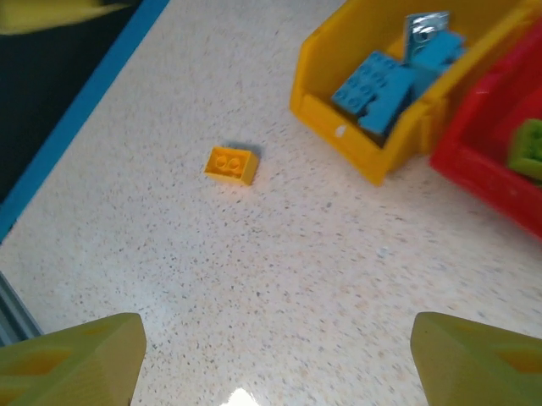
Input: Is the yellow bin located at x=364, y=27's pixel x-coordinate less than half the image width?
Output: No
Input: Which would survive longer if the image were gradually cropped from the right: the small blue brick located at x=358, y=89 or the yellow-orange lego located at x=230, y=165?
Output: The yellow-orange lego
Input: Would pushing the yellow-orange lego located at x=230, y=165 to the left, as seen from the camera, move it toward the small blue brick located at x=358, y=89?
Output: No
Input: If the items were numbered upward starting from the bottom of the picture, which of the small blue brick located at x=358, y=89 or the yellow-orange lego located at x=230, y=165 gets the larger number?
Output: The small blue brick
